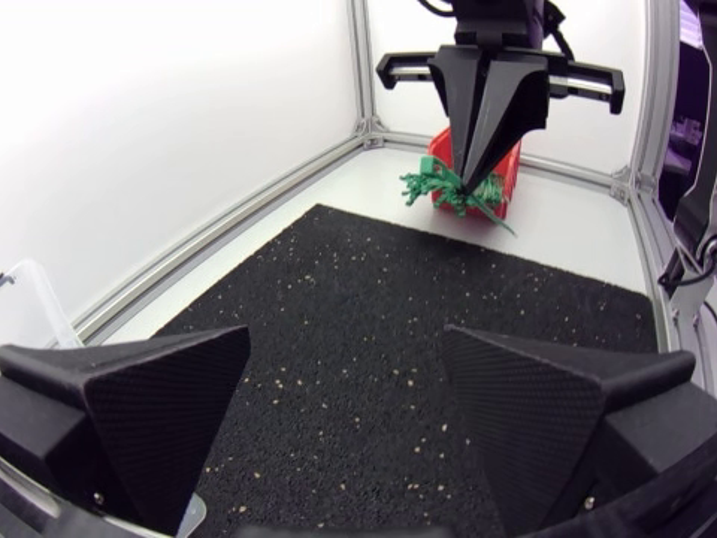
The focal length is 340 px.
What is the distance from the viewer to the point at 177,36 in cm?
37.2

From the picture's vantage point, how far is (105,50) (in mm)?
287

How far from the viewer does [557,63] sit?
5.51 inches

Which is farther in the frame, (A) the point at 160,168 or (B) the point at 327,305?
(A) the point at 160,168

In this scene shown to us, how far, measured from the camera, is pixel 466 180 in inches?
5.96

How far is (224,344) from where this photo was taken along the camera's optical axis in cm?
8.0

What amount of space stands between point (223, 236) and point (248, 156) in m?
0.17

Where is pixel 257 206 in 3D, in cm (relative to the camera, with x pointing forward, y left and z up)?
(60.2, 18.7, 11.4)

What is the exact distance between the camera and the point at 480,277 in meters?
0.43

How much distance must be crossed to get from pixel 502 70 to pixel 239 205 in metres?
0.54

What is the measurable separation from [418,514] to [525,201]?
577 millimetres

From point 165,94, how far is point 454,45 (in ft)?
1.45

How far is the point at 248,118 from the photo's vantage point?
1.852ft

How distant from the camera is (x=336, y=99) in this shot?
761 mm

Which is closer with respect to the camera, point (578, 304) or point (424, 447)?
point (424, 447)

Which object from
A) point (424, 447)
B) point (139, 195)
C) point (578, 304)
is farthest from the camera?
point (139, 195)

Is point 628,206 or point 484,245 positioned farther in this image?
point 628,206

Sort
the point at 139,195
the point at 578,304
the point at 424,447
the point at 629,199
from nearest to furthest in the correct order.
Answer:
the point at 424,447 < the point at 578,304 < the point at 139,195 < the point at 629,199

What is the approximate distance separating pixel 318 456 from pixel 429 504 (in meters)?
0.10

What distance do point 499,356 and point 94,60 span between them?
524 millimetres

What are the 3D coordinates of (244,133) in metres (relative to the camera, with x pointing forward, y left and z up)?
(0.568, 0.212, 0.250)

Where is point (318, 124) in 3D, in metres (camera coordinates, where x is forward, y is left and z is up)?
(0.737, 0.091, 0.336)

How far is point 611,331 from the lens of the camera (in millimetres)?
326
